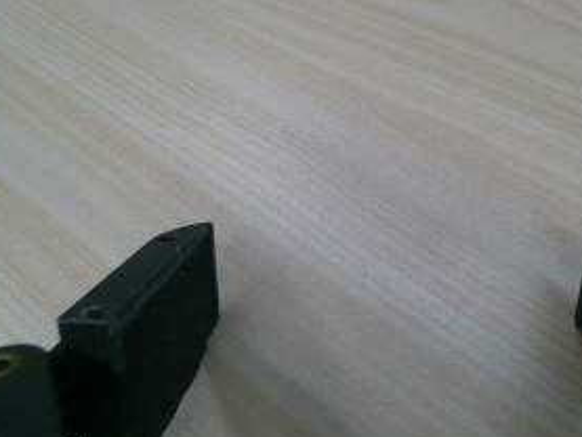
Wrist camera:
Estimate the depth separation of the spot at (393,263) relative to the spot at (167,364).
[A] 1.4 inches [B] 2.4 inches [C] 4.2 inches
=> [A] 1.4 inches
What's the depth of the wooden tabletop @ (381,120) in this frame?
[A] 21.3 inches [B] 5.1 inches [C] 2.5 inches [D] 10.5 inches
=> [B] 5.1 inches
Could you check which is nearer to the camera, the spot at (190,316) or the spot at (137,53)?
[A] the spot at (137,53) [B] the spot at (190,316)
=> [B] the spot at (190,316)
